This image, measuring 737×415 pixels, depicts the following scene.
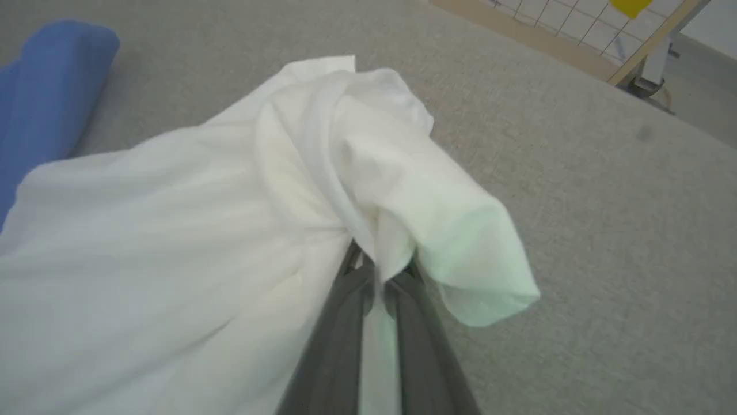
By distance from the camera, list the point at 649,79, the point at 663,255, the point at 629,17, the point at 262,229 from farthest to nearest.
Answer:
the point at 649,79 > the point at 629,17 > the point at 663,255 > the point at 262,229

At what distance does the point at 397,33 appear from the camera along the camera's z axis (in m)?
0.210

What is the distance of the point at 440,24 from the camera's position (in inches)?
8.51

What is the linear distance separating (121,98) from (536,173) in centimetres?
26.7

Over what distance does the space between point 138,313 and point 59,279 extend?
5.0cm

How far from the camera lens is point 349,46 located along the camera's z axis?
0.200 meters

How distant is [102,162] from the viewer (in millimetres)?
138

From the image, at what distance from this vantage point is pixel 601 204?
0.159 m

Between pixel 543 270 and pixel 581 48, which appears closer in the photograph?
pixel 543 270

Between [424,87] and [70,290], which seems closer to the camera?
[70,290]

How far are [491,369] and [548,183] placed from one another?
0.346 feet

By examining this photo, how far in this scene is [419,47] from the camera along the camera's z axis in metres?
0.203

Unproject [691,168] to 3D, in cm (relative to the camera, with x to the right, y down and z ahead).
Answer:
(20.7, -2.5, 17.4)

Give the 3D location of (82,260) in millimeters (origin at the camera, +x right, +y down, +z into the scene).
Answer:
(-137, 26, 130)

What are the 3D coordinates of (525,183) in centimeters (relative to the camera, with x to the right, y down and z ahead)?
(8.9, -1.3, 16.2)

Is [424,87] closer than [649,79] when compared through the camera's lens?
Yes

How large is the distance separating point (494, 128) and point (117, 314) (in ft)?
0.716

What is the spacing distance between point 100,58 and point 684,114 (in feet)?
3.318

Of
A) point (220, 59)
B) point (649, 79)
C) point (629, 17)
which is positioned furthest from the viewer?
point (649, 79)

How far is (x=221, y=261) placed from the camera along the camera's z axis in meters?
0.124

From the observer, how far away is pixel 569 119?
0.595 feet

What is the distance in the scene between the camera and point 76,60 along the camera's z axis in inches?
6.35

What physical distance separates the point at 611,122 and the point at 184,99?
0.915 feet
